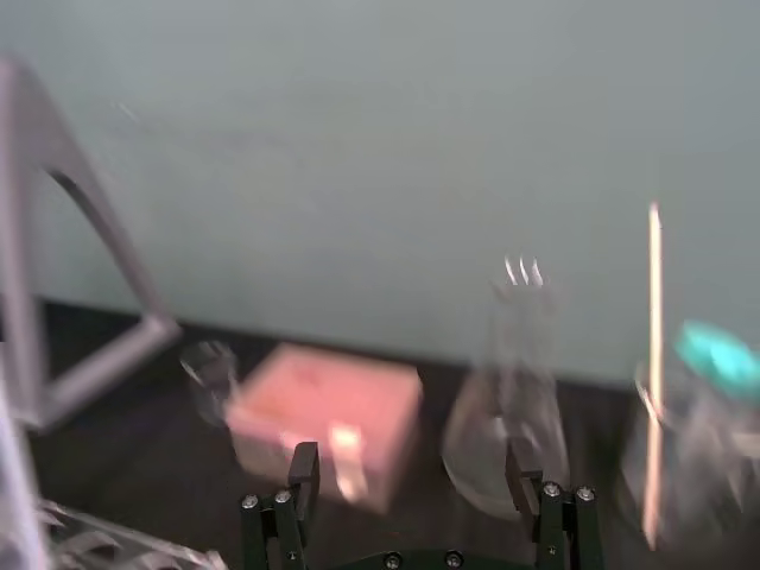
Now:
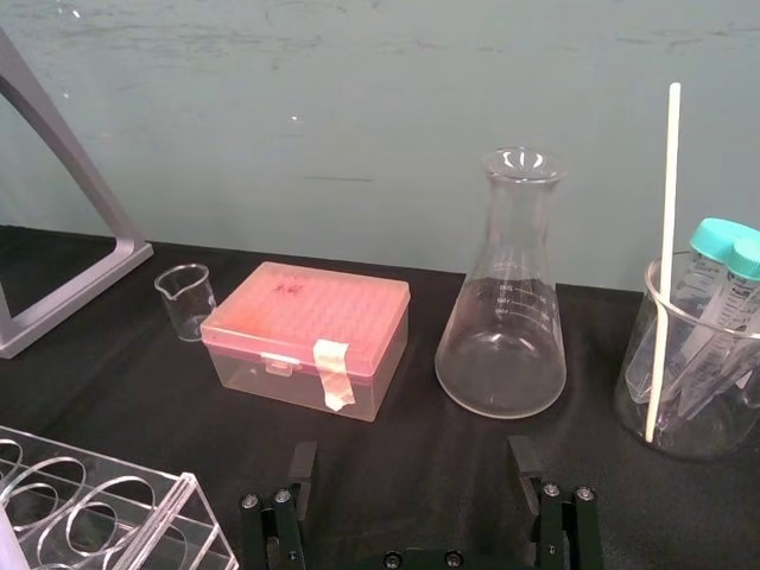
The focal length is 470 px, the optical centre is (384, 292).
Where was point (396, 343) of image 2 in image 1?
[406, 434]
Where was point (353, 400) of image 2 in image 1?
[367, 489]
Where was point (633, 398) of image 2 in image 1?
[632, 494]
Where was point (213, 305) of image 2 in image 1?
[235, 388]
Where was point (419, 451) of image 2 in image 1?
[427, 542]
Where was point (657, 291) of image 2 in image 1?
[648, 396]
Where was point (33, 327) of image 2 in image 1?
[67, 402]
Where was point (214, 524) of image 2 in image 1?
out of view
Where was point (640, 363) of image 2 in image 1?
[637, 461]
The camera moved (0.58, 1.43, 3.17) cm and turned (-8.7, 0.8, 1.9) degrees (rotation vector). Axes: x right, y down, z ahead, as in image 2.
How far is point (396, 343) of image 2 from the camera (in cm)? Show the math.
Same point in image 1: (406, 434)
Lens distortion: small
Without the rotation = (406, 434) rotated by (8.7, -0.8, -1.9) degrees = (402, 358)
Parallax in y = 358 - 343 = 15 px
Pixels from centre = 358 - 292 = 66 px
Depth = (focal length * move down - pixels from centre * move ahead) / parallax = (470 * 1.43 - 66 * 3.17) / 15 = (672.1 - 209.22) / 15 = 462.88 / 15 = 30.9 cm
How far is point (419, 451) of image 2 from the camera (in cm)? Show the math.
Same point in image 1: (427, 542)
Lens distortion: small
Without the rotation = (427, 542) rotated by (8.7, -0.8, -1.9) degrees = (424, 455)
Parallax in x = 424 - 419 = 5 px, too small to triangulate
Estimated depth ≈ 27.1 cm
